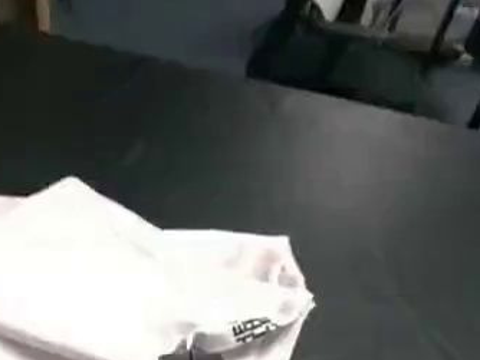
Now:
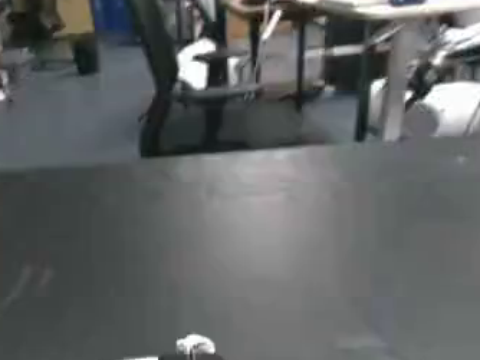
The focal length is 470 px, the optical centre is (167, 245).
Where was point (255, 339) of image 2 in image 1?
[303, 256]
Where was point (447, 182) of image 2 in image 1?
out of view
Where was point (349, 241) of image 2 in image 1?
[411, 210]
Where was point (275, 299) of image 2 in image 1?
[330, 233]
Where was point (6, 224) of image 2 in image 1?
[128, 103]
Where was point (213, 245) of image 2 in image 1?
[295, 176]
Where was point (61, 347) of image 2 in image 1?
[156, 213]
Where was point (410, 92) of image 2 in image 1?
out of view
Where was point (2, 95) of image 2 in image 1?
out of view
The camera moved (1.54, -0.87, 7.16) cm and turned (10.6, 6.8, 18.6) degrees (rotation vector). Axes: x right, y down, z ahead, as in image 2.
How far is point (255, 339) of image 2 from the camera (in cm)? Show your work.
Same point in image 1: (303, 256)
Lens distortion: small
Corrected for the turn = (303, 256) rotated by (-10.6, -6.8, -18.6) degrees = (257, 306)
Parallax in y = 306 - 339 = -33 px
Pixels from centre = 306 - 245 = 61 px
Depth = (focal length × move down - pixels from centre × move ahead) / parallax = (470 × (-0.87) - 61 × 7.16) / (-33) = (-408.9 - 436.76) / (-33) = -845.66 / (-33) = 25.6 cm
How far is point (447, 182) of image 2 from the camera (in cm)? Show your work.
Same point in image 1: out of view, so can't triangulate
Depth ≈ 38.8 cm
